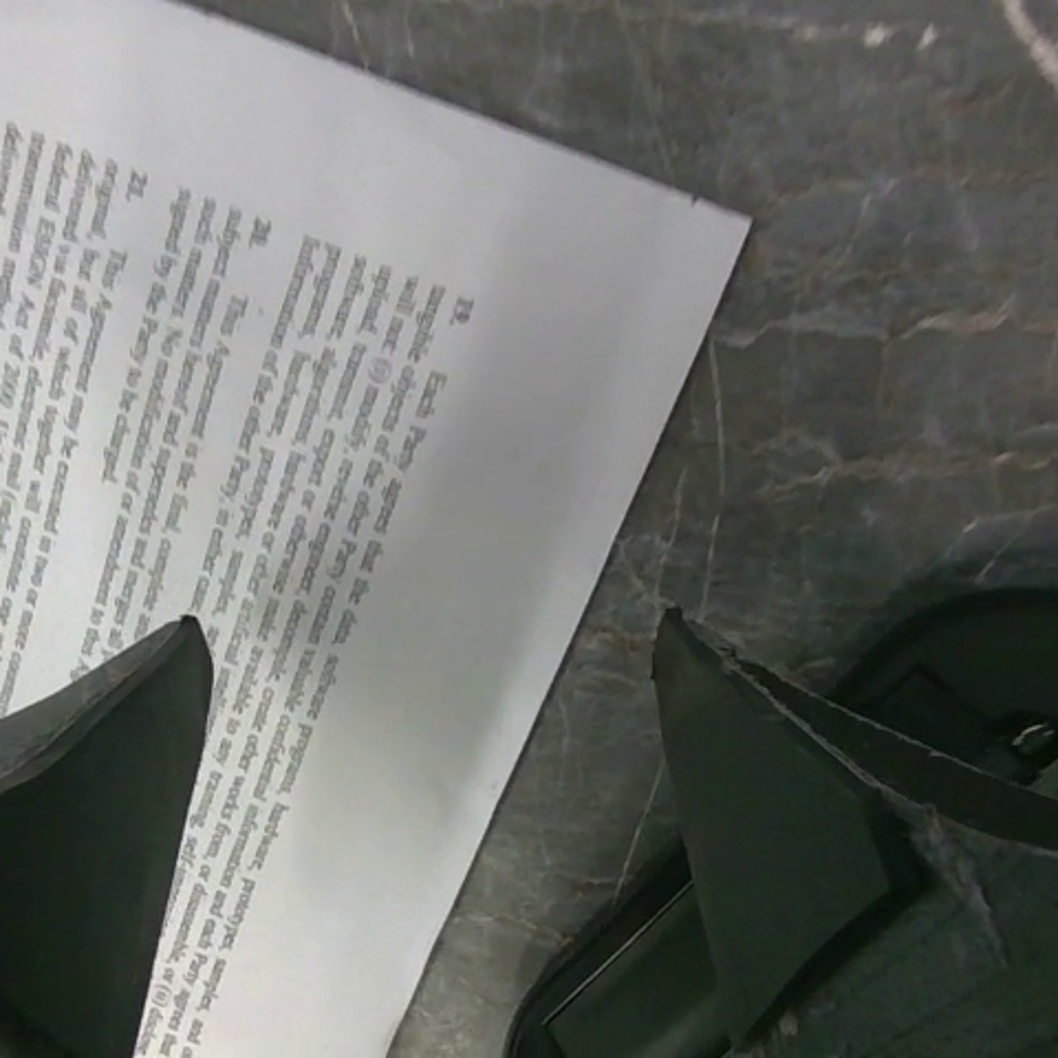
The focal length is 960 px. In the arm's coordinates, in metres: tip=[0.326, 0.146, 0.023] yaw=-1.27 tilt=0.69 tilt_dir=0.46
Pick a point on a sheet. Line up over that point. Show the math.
Sheet: at (71, 329)
Going straight down, the gripper lands at: (442, 613)
Error right in the picture ≈ -0.063 m
Error up in the picture ≈ 0.047 m
Picture right, in the arm's axes = (cos(yaw), sin(yaw)) = (cos(-1.27), sin(-1.27)) = (0.296, -0.955)
Picture up, in the arm's axes = (-sin(yaw), cos(yaw)) = (0.955, 0.296)
Move = error right × picture right + error up × picture up = -0.063 × (0.296, -0.955) + 0.047 × (0.955, 0.296) = (0.026, 0.074) m
New position = tip + move = (0.326, 0.146) + (0.026, 0.074) = (0.352, 0.220) m
Distance to move = √(0.026² + 0.074²) = 0.078 m
Lined up to begin with (within 0.02 m)? 0.078 ≥ 0.02, so no
